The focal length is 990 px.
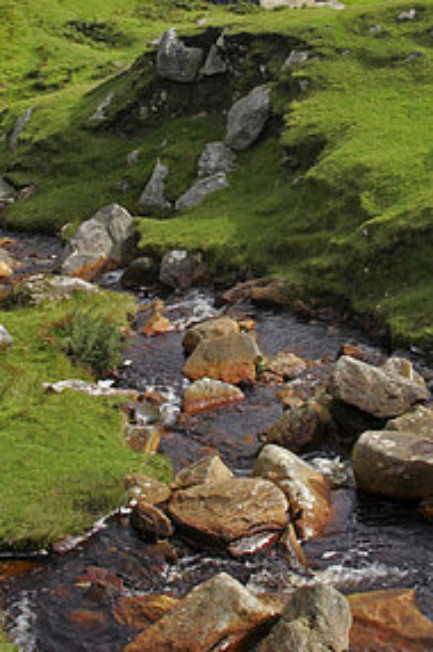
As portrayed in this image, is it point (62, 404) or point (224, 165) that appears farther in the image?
point (224, 165)

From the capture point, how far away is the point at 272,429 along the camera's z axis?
21.0 metres

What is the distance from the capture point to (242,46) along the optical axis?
126 ft

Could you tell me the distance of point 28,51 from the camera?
58.9m

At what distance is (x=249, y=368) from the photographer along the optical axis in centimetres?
2382

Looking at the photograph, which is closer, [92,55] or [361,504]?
[361,504]

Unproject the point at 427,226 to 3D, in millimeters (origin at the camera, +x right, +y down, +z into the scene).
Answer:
(5696, -2667, 26462)

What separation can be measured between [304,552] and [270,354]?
330 inches

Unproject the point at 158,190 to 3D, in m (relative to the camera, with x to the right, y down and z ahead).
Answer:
(-2.12, -4.93, 35.87)

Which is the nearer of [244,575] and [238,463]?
[244,575]

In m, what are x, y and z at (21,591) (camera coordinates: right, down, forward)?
(-3.09, 4.19, 16.72)

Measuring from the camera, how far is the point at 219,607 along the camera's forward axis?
50.2 ft

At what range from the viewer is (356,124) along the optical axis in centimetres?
3242

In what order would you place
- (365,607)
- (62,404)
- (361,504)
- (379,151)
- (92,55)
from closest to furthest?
(365,607), (361,504), (62,404), (379,151), (92,55)

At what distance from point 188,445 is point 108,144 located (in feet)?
71.1

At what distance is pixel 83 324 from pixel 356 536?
10678 millimetres

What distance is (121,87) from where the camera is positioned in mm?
41746

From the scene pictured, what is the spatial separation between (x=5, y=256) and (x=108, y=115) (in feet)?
33.5

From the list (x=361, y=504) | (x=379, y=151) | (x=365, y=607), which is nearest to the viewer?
(x=365, y=607)

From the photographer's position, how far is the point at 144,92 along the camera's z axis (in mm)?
40764

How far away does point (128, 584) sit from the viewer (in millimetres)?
16787

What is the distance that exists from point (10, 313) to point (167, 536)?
1143 centimetres

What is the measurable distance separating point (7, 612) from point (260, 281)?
47.3 feet
